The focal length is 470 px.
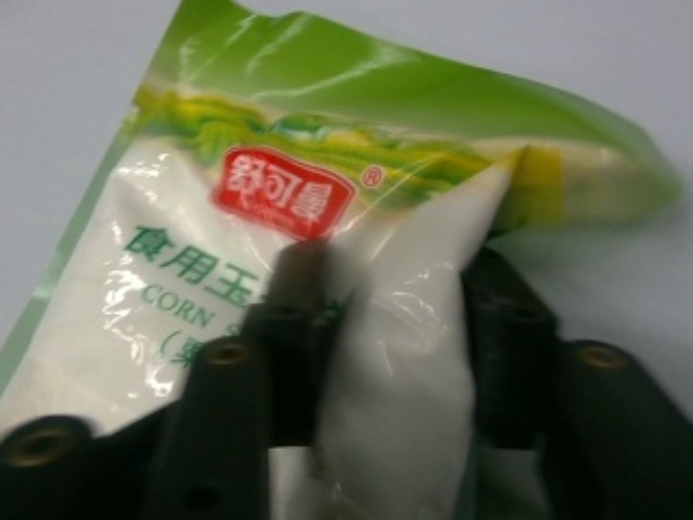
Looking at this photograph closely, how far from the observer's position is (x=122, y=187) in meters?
0.108

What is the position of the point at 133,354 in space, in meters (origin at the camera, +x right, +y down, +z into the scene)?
(-0.040, 0.018, 0.088)

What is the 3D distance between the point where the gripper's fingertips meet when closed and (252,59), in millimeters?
73

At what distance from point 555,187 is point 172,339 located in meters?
0.079

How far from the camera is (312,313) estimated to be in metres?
0.075

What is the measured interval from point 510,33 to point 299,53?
0.068 meters

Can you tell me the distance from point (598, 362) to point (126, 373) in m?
0.080

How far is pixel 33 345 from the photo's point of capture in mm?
100

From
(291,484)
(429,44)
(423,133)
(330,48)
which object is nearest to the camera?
(291,484)

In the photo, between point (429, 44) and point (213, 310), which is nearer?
point (213, 310)

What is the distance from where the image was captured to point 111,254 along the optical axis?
9.9 centimetres

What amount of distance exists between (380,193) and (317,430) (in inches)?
1.72

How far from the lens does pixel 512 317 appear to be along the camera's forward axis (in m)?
0.070

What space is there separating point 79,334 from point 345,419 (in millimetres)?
59

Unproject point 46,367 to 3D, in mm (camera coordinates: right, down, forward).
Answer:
(-62, 22, 96)

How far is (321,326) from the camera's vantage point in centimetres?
7.5

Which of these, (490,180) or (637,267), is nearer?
(490,180)

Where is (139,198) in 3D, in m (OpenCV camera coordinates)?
(-0.046, -0.014, 0.104)

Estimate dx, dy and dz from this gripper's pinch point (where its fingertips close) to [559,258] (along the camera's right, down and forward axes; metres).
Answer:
(0.044, -0.007, 0.001)

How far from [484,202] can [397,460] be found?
4.7 centimetres

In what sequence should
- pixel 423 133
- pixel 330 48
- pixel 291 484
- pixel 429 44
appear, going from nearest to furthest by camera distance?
pixel 291 484
pixel 423 133
pixel 330 48
pixel 429 44

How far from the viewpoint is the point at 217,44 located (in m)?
0.139

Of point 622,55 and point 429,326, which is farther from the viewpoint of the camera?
point 622,55

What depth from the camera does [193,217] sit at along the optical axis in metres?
0.097

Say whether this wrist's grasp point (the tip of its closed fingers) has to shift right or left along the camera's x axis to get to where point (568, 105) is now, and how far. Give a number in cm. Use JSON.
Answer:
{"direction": "right", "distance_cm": 4.1}

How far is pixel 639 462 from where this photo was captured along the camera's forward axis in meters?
0.051

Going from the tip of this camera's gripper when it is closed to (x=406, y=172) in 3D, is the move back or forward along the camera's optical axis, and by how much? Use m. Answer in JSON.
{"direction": "back", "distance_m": 0.022}
